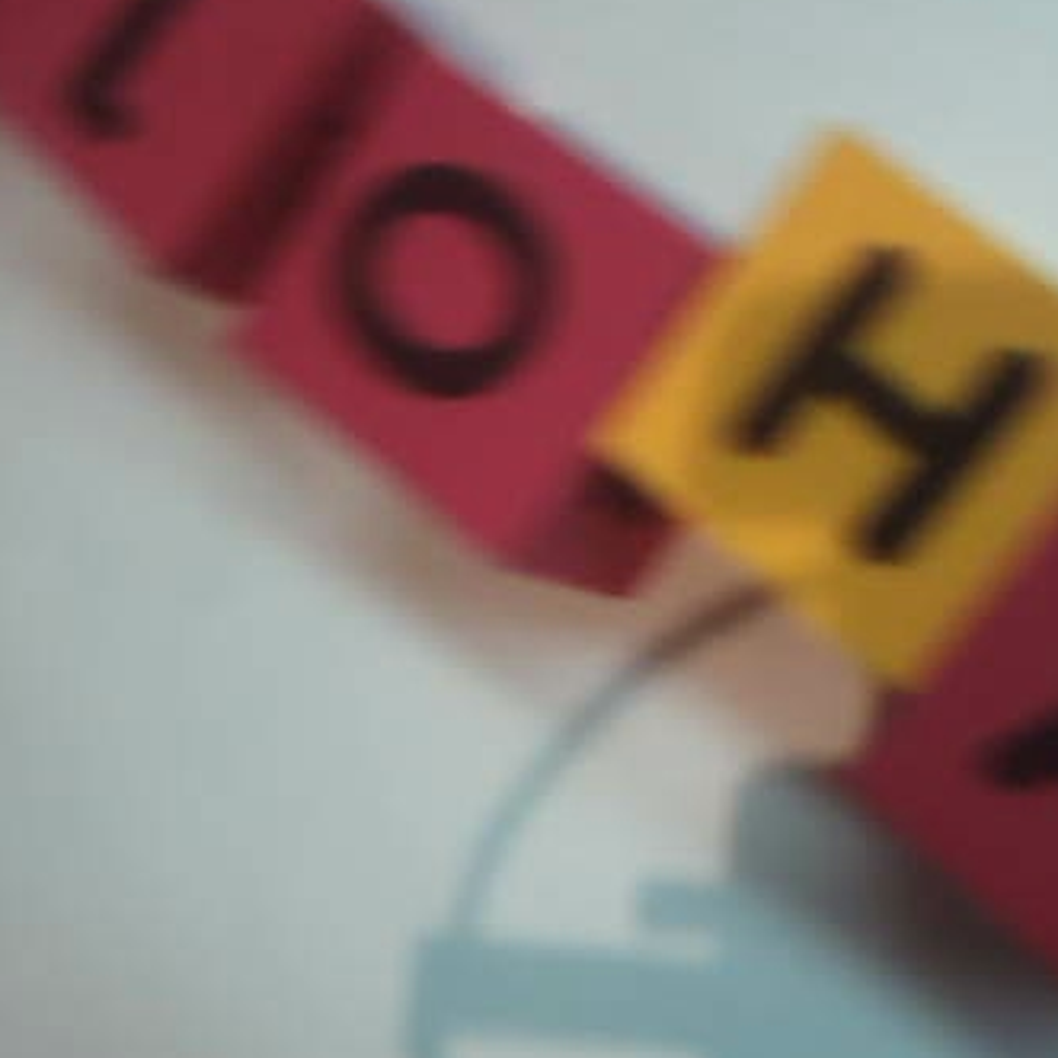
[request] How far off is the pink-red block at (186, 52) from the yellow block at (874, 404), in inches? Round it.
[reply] Roughly 4 in in a straight line.
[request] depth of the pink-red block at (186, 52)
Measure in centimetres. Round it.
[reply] It's about 20 cm away.
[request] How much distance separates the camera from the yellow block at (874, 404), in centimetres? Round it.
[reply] Around 17 cm.
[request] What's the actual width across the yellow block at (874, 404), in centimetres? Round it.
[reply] That'd be about 5 cm.
